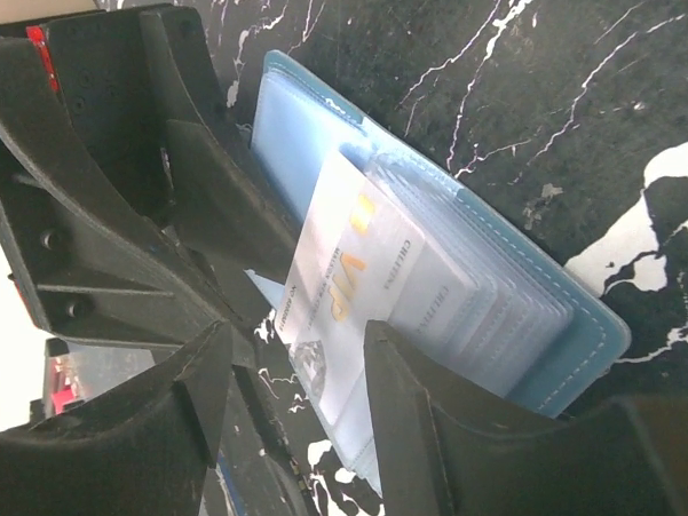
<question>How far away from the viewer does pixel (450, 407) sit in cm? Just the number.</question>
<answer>7.9</answer>
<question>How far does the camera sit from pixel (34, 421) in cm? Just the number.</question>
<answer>89.2</answer>
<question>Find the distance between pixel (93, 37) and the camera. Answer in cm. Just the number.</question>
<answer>16.4</answer>
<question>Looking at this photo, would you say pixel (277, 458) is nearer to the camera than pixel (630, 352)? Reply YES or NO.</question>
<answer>NO.</answer>
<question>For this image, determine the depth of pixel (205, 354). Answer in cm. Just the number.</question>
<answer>10.8</answer>
